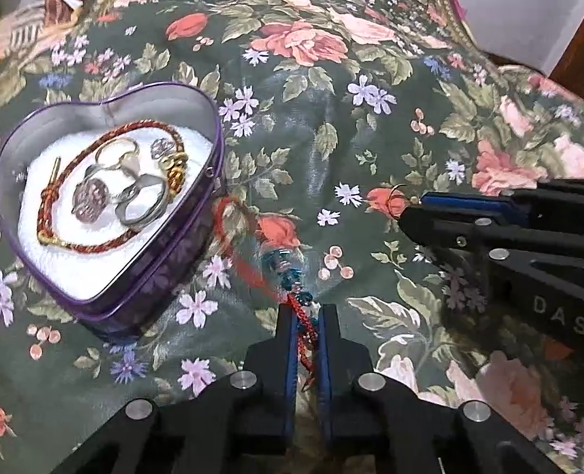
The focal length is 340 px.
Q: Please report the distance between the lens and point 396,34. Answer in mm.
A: In this image, the depth of point 396,34 is roughly 228 mm.
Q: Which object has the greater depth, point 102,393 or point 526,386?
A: From the camera's viewpoint, the farther of point 102,393 and point 526,386 is point 526,386.
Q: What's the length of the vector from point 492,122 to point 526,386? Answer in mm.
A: The segment joining point 492,122 and point 526,386 has a length of 174 mm.
